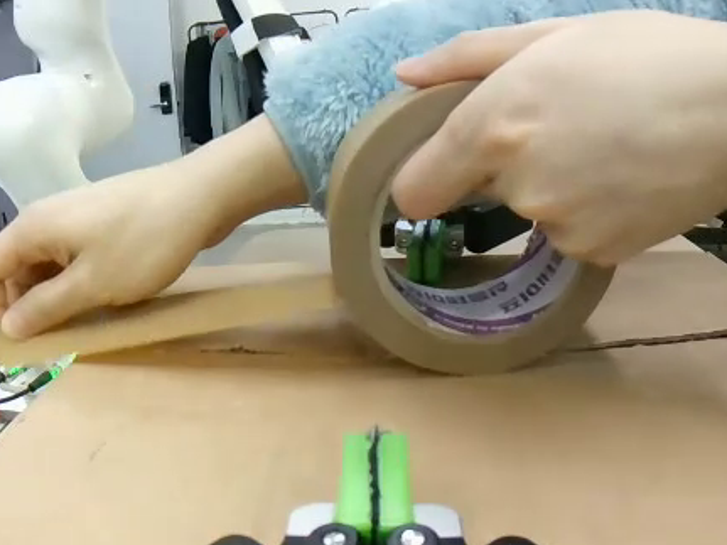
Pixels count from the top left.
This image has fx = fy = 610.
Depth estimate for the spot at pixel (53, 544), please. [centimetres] Around 14.0 cm
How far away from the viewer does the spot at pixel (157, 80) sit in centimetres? Around 368.2 cm
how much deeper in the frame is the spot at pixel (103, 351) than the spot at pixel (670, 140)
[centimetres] Around 10.1 cm
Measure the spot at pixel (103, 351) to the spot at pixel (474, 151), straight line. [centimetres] Around 18.2 cm
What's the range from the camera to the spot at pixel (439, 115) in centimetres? Around 20.1 cm
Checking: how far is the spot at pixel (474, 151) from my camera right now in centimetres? Around 17.9 cm
